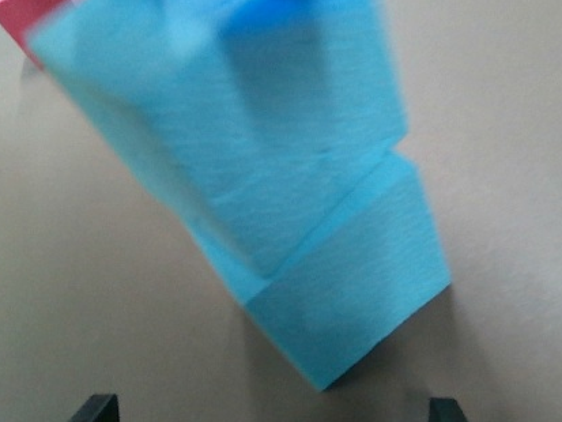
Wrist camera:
1. Please tell me the depth of the surface at [312, 226] as seen from the camera. Give it in centimeters. No need to be exact.
about 14 centimeters
2. the surface at [185, 277] vs the surface at [85, 229], which is further away
the surface at [85, 229]
3. I'd like to know the distance between the surface at [85, 229] and the surface at [500, 174]. Give it in centimeters. No need to be exact.
about 21 centimeters
4. How far away does the surface at [36, 138] sit from the point where this was shot in centimeters? No need to be exact.
about 38 centimeters
5. Less than 9 centimeters between the lens and the surface at [500, 174]? (yes/no)
no
6. What is the Euclidean distance between the surface at [312, 226] and the surface at [36, 138] in centimeters? No need to be exact.
about 31 centimeters
